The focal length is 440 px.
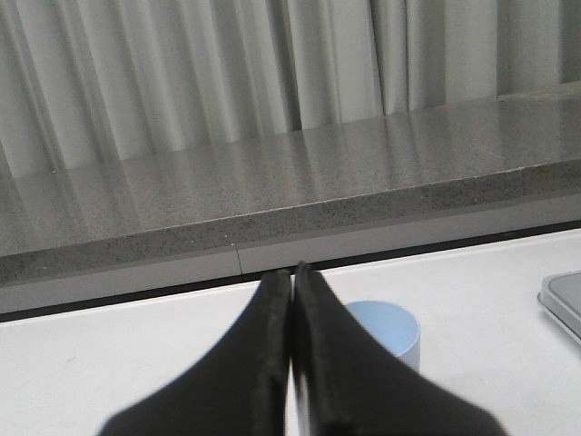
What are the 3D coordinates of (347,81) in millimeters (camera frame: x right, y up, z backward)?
(138, 287, -1099)

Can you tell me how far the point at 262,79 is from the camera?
111.1 centimetres

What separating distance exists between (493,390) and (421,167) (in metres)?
0.339

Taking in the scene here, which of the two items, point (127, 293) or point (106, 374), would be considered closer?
point (106, 374)

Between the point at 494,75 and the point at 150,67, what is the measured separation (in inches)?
33.32

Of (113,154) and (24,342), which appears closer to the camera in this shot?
(24,342)

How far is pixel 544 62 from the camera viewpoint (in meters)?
1.131

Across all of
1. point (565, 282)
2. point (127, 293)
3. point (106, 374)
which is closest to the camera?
point (565, 282)

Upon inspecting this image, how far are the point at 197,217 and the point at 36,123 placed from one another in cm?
78.1

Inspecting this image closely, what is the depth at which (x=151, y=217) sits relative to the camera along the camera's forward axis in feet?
2.059

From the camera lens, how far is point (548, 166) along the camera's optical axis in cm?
55.5

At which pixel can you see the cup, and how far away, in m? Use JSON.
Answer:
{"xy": [390, 330], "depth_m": 0.351}

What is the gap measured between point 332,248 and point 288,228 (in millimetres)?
68

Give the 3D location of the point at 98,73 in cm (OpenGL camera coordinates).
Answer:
(-45.4, 29.4, -105.8)

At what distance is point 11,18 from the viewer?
1.040 meters

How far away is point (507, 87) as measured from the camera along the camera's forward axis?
1.160m

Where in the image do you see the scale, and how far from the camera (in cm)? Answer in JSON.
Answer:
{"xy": [565, 302], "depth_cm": 38.5}

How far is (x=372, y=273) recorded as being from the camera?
565 millimetres

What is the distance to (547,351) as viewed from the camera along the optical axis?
38.5cm
